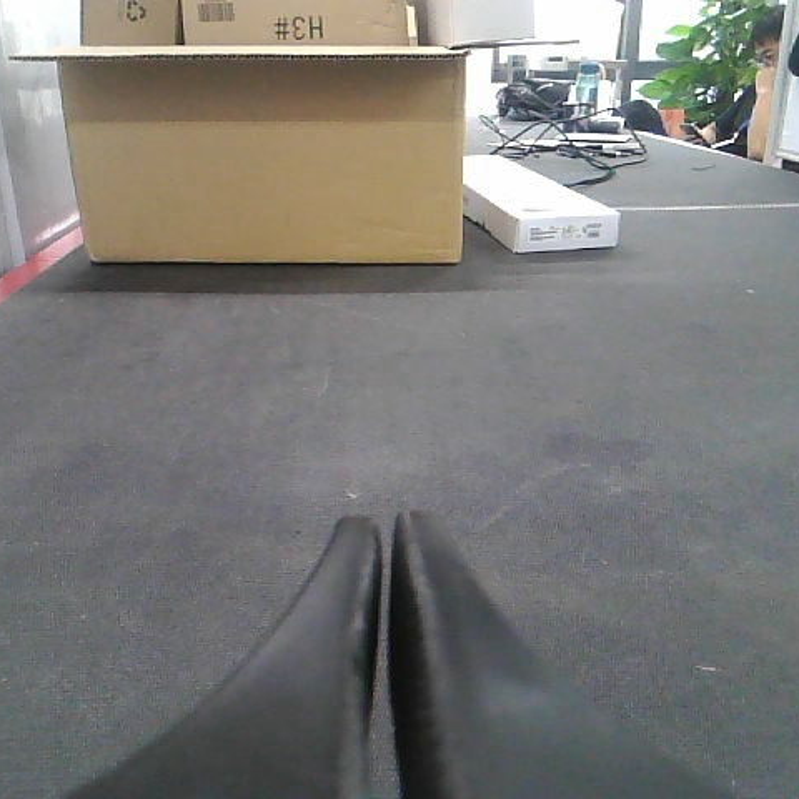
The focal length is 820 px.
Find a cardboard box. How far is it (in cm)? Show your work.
Position in the image: (215, 153)
Edge pixels: (70, 154), (461, 154)
Size in the image = 461 − 70 = 391 px
Physical size ≈ 44.5 cm
Depth = focal length × physical size ÷ size in the image = 820 × 44.5 ÷ 391 = 93.3 cm
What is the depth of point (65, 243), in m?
1.13
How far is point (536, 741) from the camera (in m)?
0.07
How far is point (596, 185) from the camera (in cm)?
154.7
